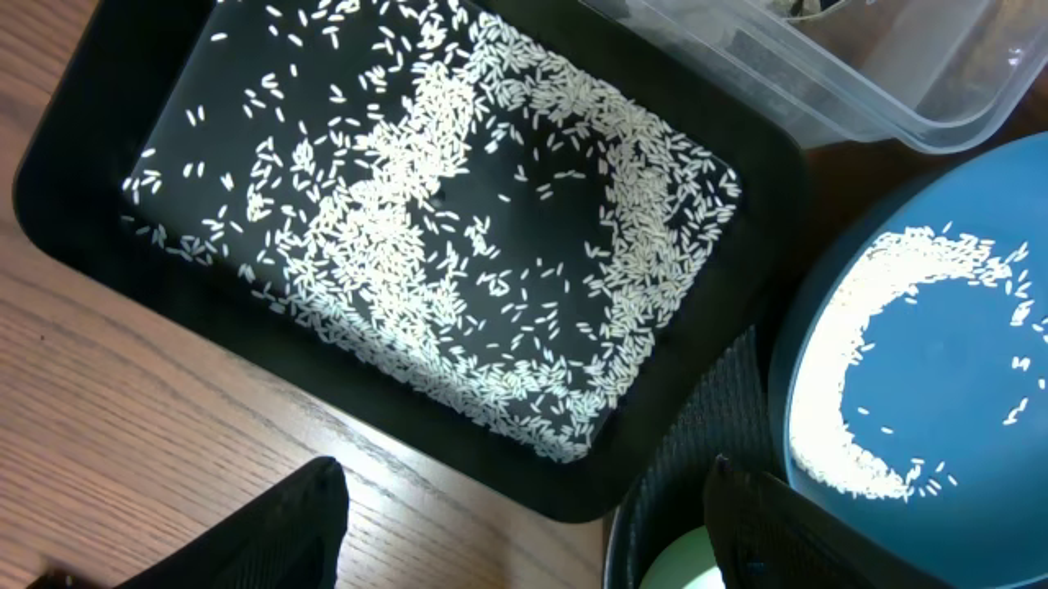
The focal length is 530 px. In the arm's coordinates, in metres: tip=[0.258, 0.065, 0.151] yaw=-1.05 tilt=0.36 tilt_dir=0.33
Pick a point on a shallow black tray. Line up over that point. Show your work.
Shallow black tray: pixel (140, 38)
Where the gripper would land: (503, 332)
Offset right in the image ≈ -0.148 m
Offset up in the image ≈ 0.124 m
Image right, in the arm's axes = (cos(yaw), sin(yaw)) = (cos(-1.05), sin(-1.05)) = (0.498, -0.867)
Image up, in the arm's axes = (-sin(yaw), cos(yaw)) = (0.867, 0.498)
Move = offset right × image right + offset up × image up = -0.148 × (0.498, -0.867) + 0.124 × (0.867, 0.498) = (0.034, 0.190) m
Target = tip + move = (0.258, 0.065) + (0.034, 0.190) = (0.292, 0.255) m
Distance to move = √(0.034² + 0.190²) = 0.193 m
Lined up before moving (within 0.02 m)? 0.193 ≥ 0.02, so no
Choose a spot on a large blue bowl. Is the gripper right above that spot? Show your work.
Large blue bowl: pixel (937, 385)
Where the gripper would land: (503, 332)
Offset right in the image ≈ 0.217 m
Offset up in the image ≈ -0.026 m
Image right, in the arm's axes = (cos(yaw), sin(yaw)) = (cos(-1.05), sin(-1.05)) = (0.498, -0.867)
Image up, in the arm's axes = (-sin(yaw), cos(yaw)) = (0.867, 0.498)
Move = offset right × image right + offset up × image up = 0.217 × (0.498, -0.867) + (-0.026) × (0.867, 0.498) = (0.086, -0.201) m
Target = tip + move = (0.258, 0.065) + (0.086, -0.201) = (0.344, -0.136) m
Distance to move = √(0.086² + (-0.201)²) = 0.219 m
Lined up (within 0.02 m)? 0.219 ≥ 0.02, so no
